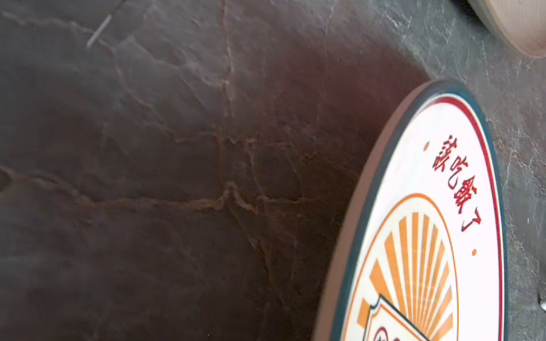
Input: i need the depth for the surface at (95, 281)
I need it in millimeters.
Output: ~101 millimeters
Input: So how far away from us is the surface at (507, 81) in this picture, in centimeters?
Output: ~24.7 centimeters
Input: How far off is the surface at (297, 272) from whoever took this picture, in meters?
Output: ~0.138 meters
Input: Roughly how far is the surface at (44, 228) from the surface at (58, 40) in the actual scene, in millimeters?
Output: ~40 millimeters
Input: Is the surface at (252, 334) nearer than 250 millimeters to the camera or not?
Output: yes
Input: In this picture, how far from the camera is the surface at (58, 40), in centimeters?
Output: ~9.8 centimeters
